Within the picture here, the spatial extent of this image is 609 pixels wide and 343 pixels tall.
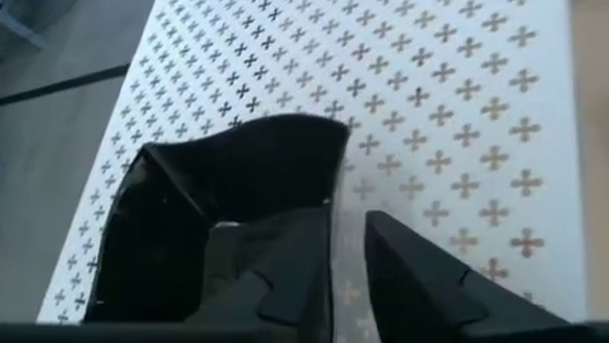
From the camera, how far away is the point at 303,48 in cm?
18.6

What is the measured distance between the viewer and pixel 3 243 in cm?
221.1

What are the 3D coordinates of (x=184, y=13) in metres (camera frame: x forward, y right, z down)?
(0.249, -0.066, -0.087)

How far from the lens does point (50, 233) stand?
203.2 centimetres

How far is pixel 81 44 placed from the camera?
266.6cm

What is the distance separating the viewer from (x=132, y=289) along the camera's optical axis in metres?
0.151

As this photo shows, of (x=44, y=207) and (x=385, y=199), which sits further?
(x=44, y=207)

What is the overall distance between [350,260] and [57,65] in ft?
10.060

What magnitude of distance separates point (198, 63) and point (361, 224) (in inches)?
5.00

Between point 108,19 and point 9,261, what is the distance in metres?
1.399

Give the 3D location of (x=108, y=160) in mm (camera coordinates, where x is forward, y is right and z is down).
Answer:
(228, -98, -5)

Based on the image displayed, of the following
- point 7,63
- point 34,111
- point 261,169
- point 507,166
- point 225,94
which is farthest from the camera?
point 7,63

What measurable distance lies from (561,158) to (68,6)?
350.7 centimetres

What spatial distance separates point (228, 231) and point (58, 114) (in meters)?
2.654

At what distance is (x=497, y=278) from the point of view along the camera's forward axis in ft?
0.374

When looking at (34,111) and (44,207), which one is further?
(34,111)

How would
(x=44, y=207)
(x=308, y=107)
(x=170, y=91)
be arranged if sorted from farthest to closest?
(x=44, y=207) → (x=170, y=91) → (x=308, y=107)

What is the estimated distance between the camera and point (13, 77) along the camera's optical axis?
3.025 meters

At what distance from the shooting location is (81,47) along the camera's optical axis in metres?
2.648

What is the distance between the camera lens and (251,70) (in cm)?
19.9

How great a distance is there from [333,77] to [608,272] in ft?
0.538

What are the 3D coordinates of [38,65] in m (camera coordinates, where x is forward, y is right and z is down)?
(2.872, -1.686, -0.671)

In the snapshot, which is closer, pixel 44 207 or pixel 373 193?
pixel 373 193
